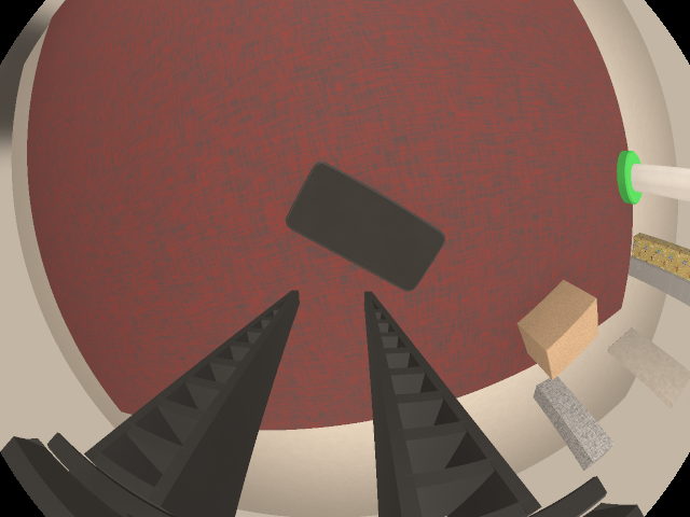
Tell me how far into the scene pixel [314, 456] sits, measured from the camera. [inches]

67.3 inches

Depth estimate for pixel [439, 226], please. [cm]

23.0 centimeters

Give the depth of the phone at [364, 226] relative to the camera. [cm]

22.2 centimeters

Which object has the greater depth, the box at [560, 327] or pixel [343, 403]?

Pixel [343, 403]

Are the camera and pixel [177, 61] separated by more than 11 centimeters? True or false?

True

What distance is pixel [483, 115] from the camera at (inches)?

7.7 inches

